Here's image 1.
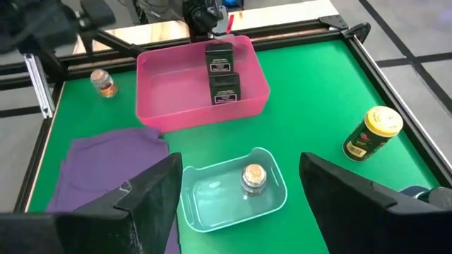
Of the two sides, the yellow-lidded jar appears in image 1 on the right.
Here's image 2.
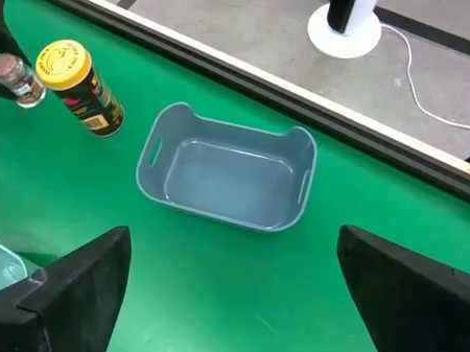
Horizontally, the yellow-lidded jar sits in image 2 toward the left.
